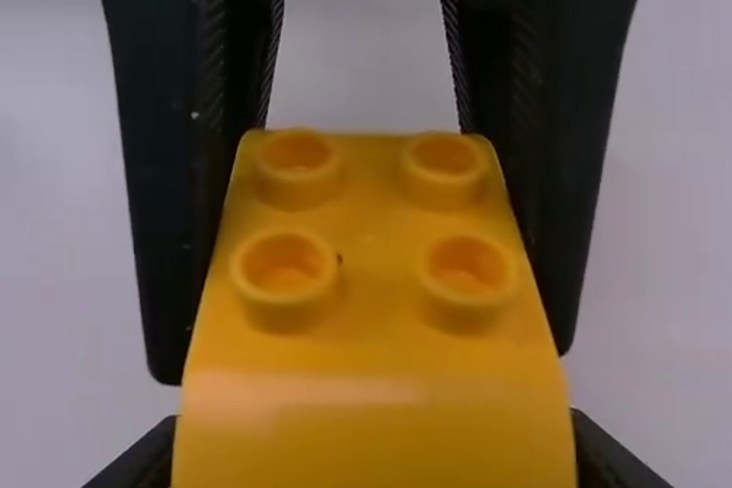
planar fingertip move to the taxi near (x=374, y=332): 0.0 centimeters right; 4.2 centimeters up.
